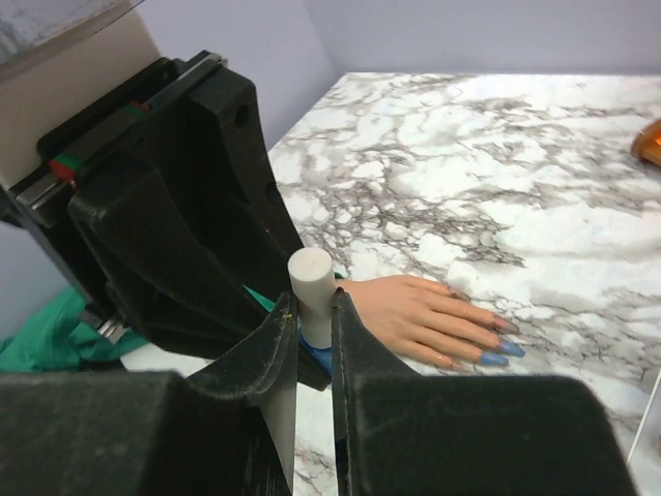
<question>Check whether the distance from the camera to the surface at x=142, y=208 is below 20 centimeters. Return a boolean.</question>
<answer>true</answer>
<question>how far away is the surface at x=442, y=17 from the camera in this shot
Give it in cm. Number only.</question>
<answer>64.7</answer>
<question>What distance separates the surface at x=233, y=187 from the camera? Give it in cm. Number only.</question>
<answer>14.1</answer>
